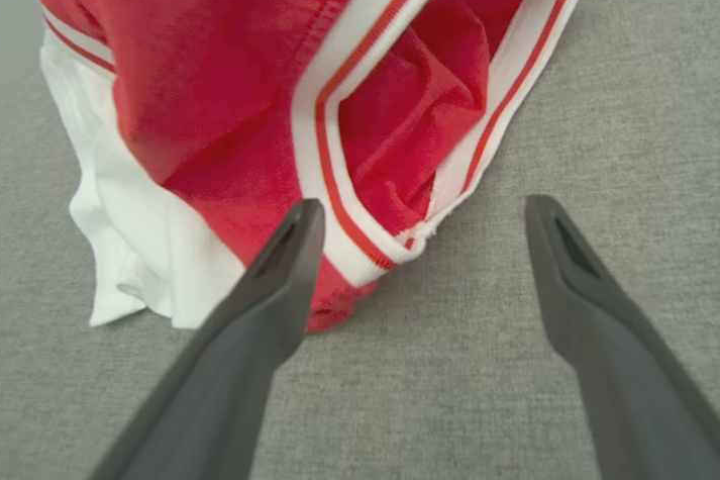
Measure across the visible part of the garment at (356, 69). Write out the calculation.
Actual size ≈ 21.0 cm
Opposite edges: (43, 69), (541, 69)
Size in the image = 541 - 43 = 498 px
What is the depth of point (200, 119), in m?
0.134
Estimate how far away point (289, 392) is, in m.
0.150
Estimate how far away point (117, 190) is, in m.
0.189
